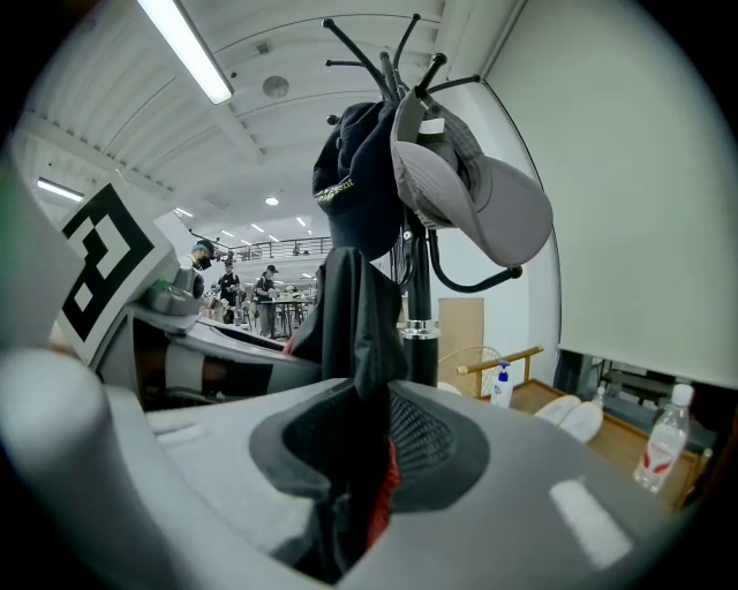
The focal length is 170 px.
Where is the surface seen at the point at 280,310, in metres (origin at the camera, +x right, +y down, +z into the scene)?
(-1.811, 0.337, 3.274)

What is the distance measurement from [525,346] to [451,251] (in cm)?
93.7

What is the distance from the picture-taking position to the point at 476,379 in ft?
1.69

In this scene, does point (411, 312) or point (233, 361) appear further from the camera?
point (411, 312)

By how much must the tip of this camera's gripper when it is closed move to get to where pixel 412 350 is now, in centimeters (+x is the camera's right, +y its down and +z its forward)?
(6.1, 2.1, 10.8)

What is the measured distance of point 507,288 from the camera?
0.73 meters

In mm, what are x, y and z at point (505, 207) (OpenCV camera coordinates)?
(139, -88, 141)

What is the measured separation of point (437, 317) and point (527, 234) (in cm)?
151.4

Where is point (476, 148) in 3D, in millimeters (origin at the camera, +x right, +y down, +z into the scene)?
(140, -193, 168)

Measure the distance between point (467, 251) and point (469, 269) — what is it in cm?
13.0

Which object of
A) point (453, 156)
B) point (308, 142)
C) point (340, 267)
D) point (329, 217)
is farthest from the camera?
point (308, 142)

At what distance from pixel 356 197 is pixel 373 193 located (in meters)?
0.02

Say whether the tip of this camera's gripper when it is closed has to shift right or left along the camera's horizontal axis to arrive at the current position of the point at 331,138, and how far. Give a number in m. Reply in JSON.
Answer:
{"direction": "left", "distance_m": 0.055}

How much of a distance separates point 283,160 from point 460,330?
8.667 ft

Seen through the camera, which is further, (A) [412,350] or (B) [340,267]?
(A) [412,350]

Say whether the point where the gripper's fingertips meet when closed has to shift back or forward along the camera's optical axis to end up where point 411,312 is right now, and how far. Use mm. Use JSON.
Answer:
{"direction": "forward", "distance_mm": 119}

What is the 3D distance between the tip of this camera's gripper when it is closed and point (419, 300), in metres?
0.14

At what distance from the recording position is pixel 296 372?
0.307 ft

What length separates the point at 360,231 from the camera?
0.22m

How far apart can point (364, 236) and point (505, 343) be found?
2.984 feet

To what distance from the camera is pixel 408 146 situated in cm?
12.1

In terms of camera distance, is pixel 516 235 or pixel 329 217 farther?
pixel 329 217

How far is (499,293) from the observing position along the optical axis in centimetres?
78.8

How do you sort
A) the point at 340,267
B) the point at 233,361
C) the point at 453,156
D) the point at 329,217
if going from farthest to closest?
the point at 329,217
the point at 453,156
the point at 340,267
the point at 233,361

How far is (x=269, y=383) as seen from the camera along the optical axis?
86mm

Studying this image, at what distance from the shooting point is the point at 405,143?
0.12m

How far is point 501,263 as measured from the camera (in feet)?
0.36
